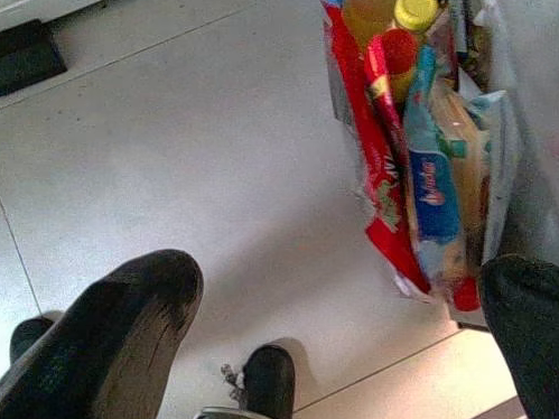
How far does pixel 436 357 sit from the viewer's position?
0.600m

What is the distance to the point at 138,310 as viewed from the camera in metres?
0.072

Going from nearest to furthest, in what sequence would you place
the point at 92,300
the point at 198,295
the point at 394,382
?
the point at 92,300 → the point at 198,295 → the point at 394,382

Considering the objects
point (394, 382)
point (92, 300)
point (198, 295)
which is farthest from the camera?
point (394, 382)

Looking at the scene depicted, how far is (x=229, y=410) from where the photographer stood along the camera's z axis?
0.271 meters

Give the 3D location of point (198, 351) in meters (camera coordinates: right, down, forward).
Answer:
(-0.109, 0.193, 0.616)

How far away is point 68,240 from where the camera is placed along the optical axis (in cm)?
64.0

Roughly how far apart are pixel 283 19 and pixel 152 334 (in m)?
0.660

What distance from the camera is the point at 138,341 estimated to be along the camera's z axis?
0.229 ft

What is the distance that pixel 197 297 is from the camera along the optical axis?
0.105m

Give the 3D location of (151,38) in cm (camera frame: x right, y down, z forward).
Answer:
(-18.3, -24.6, 67.0)

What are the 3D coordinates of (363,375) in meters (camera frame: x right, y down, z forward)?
(0.115, 0.226, 0.602)

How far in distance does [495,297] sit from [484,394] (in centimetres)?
59.2

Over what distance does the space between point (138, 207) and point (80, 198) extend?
0.083 metres

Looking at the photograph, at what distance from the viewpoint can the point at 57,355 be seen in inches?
2.43

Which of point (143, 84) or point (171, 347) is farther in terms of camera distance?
point (143, 84)

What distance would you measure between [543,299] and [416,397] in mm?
587

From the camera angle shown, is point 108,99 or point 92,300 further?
point 108,99

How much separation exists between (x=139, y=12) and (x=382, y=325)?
56.4 cm

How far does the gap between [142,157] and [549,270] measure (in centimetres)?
62.3

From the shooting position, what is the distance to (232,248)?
63.1cm

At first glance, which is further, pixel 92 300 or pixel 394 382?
pixel 394 382

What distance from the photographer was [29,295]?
24.95 inches
